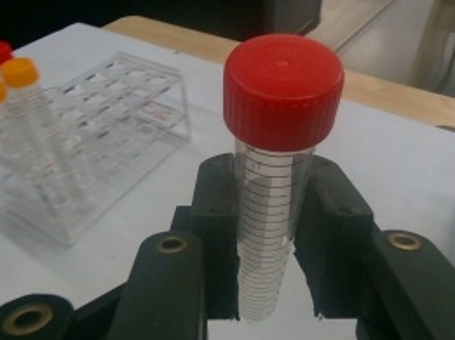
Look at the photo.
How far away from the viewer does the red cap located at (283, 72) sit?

The camera is 62 millimetres from the red cap located at (283, 72).

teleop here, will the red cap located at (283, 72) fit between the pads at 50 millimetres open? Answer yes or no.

yes

